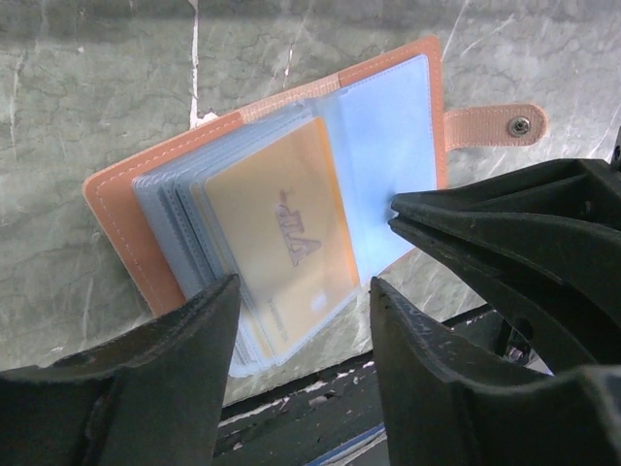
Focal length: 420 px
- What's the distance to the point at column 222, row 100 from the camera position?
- approximately 148 mm
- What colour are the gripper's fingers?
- The gripper's fingers are black.
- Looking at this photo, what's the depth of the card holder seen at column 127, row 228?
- approximately 138 mm
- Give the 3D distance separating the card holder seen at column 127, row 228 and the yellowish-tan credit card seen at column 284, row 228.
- approximately 54 mm
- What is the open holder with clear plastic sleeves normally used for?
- Storing and carrying cards
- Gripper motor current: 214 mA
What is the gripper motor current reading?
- The gripper motor current is 214 mA.
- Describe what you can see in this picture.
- An open card holder with clear plastic sleeves and a snap strap lies on a grey, marble-patterned surface, with black gripper fingers reaching in around it.
